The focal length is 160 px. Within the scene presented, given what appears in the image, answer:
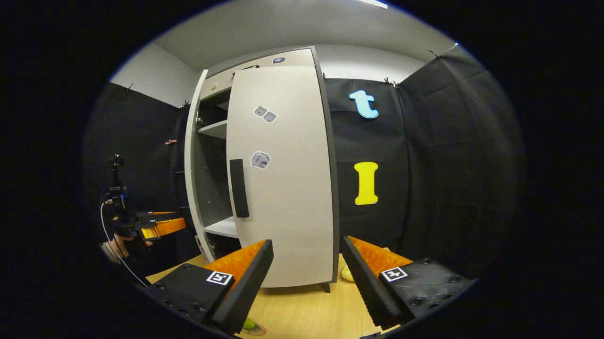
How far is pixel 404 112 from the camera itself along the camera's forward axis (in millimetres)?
939

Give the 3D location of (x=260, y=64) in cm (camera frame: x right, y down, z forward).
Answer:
(-16.7, -47.7, 42.0)

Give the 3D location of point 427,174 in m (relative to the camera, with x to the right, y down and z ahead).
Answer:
(0.815, 0.012, 0.746)

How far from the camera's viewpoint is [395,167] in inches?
37.16

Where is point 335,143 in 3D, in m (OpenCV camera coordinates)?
(0.224, -0.237, 1.018)

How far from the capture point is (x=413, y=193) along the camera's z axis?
2.843ft

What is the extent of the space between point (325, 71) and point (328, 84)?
26.7cm

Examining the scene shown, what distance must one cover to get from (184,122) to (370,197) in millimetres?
1594

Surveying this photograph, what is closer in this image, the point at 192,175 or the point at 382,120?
the point at 192,175

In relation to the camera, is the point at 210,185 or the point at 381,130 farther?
the point at 381,130

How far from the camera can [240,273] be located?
75 mm

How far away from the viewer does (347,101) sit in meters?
1.032

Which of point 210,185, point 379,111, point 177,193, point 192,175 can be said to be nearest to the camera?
point 192,175

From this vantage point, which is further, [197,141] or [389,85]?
[389,85]

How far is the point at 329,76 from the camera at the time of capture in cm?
113.5

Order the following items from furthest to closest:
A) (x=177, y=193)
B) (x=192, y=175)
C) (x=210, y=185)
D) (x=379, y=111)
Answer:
1. (x=379, y=111)
2. (x=177, y=193)
3. (x=210, y=185)
4. (x=192, y=175)

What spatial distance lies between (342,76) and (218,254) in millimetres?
1731

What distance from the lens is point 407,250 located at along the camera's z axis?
0.816 m

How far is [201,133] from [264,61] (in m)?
0.414

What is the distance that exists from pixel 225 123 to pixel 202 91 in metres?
0.259

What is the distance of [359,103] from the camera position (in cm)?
101.4

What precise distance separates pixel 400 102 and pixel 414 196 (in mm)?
876

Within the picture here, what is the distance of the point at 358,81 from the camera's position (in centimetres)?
105.6
